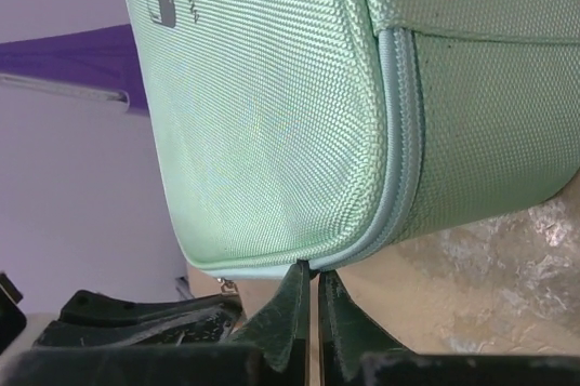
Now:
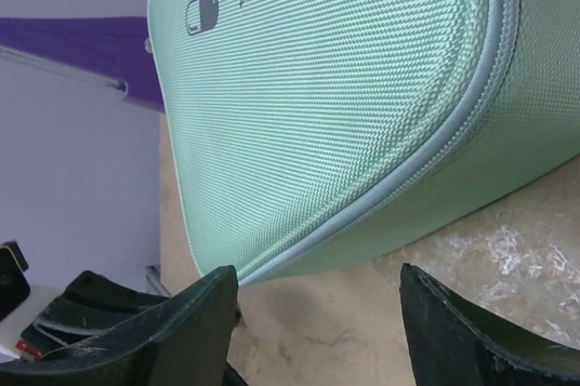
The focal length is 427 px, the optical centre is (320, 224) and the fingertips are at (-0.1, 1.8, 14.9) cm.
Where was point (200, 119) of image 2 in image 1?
[172, 109]
